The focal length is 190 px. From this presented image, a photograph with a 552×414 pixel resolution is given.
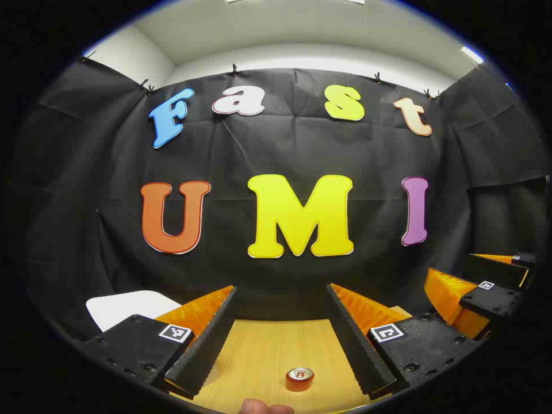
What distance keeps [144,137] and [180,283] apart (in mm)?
755

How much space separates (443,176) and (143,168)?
4.068 feet

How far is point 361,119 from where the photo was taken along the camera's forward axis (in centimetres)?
61.7

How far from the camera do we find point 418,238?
0.537 m

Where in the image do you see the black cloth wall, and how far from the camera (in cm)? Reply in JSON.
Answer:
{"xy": [288, 144], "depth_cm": 62.5}

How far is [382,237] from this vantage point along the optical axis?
1.787ft

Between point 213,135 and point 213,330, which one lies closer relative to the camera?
point 213,330

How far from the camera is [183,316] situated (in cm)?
8.4

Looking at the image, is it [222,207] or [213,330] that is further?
[222,207]

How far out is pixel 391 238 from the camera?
55.1cm

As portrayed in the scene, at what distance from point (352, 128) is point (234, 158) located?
468 mm

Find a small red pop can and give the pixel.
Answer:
[299,378]

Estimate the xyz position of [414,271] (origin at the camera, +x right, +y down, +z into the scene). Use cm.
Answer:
(56.2, 29.8, 55.2)

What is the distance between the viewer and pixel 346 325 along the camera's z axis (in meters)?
0.081

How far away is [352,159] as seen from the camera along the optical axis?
60.3cm

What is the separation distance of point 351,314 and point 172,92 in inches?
44.95

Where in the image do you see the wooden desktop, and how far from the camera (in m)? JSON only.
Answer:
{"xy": [265, 351], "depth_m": 0.409}

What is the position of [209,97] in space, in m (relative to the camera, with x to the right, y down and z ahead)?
(-0.317, -0.574, 0.669)

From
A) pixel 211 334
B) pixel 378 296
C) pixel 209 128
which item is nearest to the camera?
pixel 211 334

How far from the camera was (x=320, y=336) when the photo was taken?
46.8 cm
